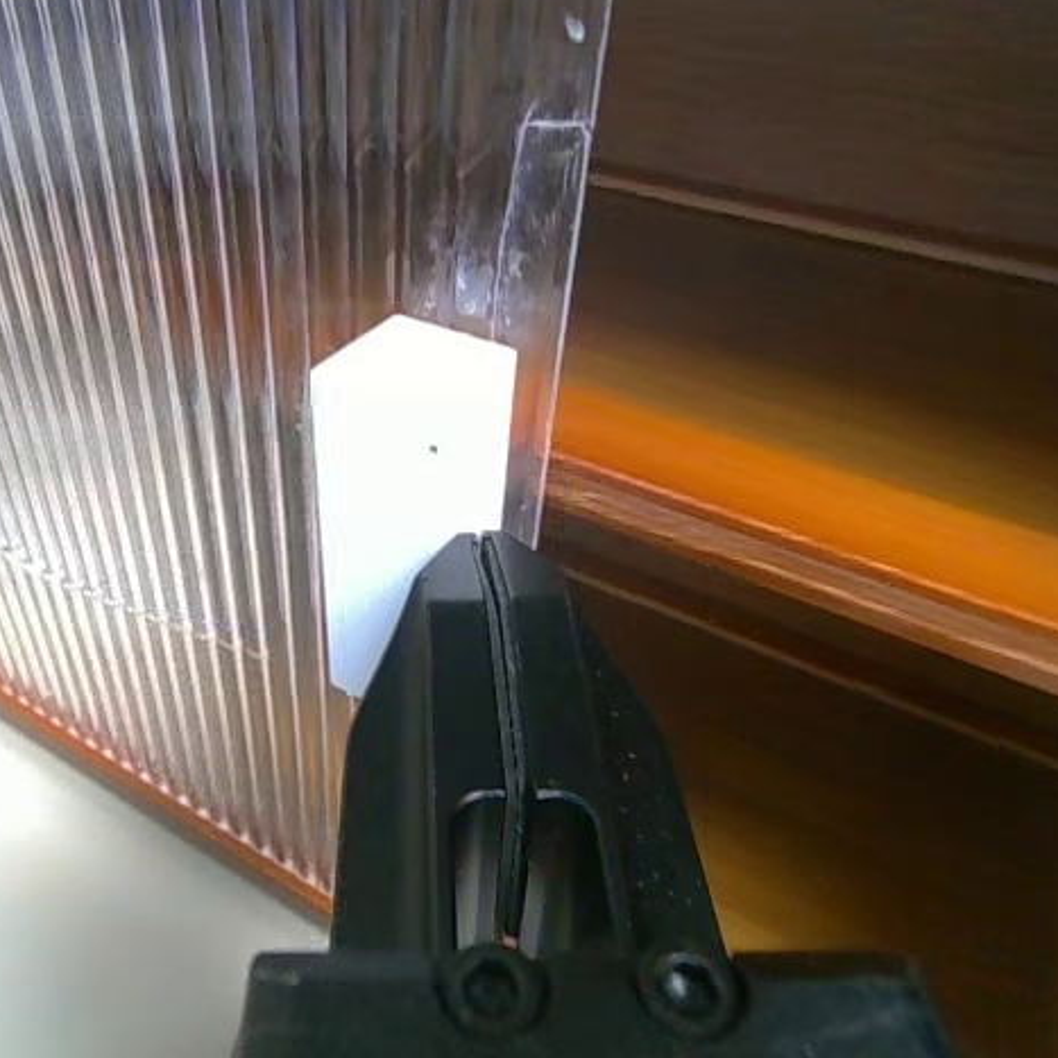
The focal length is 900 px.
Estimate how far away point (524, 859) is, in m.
0.072
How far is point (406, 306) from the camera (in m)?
0.114
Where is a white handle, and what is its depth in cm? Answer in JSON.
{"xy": [404, 474], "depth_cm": 10.0}
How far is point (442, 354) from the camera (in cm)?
10.5
